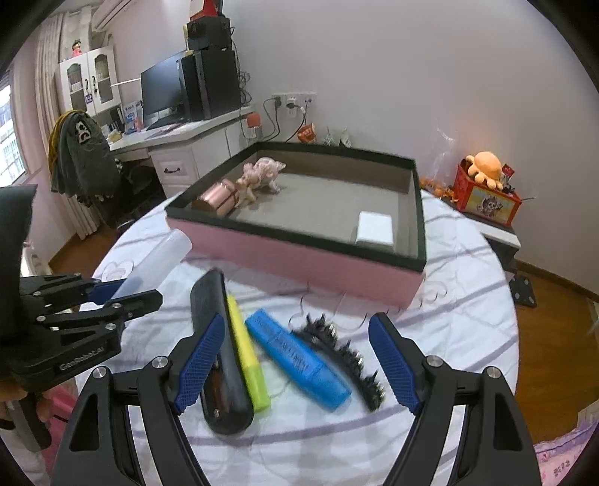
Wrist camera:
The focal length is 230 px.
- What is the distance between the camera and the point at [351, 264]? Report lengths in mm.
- 185mm
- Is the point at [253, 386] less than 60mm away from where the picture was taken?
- no
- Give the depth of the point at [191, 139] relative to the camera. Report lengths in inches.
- 32.2in
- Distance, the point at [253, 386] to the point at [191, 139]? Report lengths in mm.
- 985mm
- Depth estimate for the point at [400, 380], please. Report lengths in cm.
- 7.3cm
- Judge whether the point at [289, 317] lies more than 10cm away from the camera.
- yes
